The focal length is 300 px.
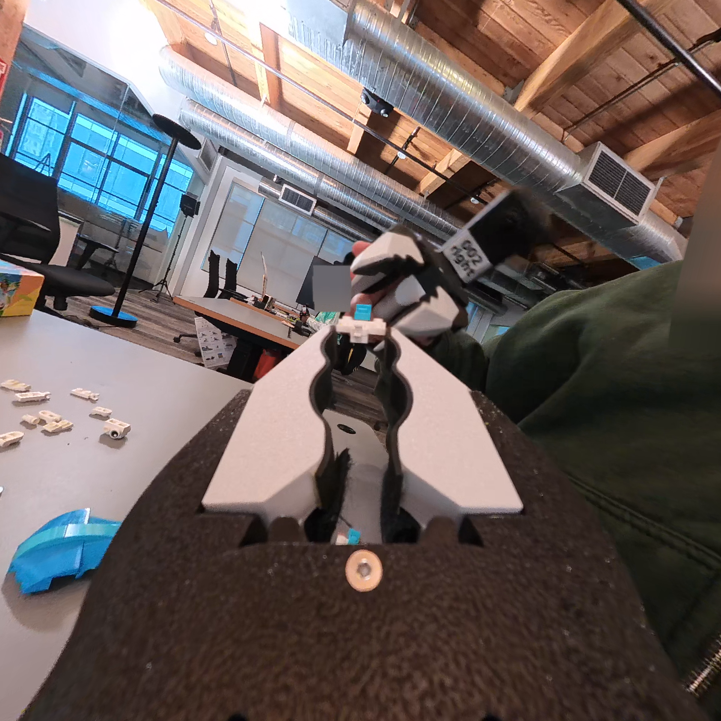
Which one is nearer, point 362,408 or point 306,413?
point 306,413

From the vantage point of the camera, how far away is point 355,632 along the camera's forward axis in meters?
0.04

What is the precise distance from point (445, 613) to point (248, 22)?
176.44 inches

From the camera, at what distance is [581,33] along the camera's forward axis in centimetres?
208.5

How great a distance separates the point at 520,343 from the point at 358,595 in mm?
356

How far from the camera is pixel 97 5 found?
321.1 cm

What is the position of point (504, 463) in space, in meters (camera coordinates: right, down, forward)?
(0.034, 0.025, 0.072)

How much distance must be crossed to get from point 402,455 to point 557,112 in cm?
402.0

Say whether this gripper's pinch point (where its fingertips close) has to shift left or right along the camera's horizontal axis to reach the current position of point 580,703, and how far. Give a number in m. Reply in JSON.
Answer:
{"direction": "right", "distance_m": 0.027}

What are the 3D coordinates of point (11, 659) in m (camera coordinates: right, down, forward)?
(-0.129, 0.111, 0.112)

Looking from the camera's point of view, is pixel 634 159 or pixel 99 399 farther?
pixel 634 159

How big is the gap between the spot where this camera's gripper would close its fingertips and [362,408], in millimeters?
3713

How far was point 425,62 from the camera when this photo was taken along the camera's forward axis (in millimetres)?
2046

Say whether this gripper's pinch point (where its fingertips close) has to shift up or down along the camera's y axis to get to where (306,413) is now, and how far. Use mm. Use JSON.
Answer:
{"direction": "down", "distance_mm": 30}

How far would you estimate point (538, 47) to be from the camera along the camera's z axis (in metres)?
2.38

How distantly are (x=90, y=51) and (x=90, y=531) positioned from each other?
17.614 feet

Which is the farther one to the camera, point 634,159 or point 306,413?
point 634,159

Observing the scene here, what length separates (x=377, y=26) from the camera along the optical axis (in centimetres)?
195.6

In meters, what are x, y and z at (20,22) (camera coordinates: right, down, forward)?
(-2.460, -2.443, 2.186)

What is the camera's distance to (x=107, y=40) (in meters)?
3.27

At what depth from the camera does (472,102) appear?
216.8cm

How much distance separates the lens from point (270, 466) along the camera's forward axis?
71 millimetres

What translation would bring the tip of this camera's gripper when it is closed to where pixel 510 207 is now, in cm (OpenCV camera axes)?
(11.5, -10.2, 8.1)

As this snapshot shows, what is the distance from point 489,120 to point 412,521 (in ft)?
9.44

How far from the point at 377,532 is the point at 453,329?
198mm

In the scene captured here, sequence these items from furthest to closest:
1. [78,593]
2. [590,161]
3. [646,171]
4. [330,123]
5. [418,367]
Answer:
[330,123]
[646,171]
[590,161]
[78,593]
[418,367]

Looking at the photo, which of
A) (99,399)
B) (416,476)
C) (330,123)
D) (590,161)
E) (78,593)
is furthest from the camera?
(330,123)
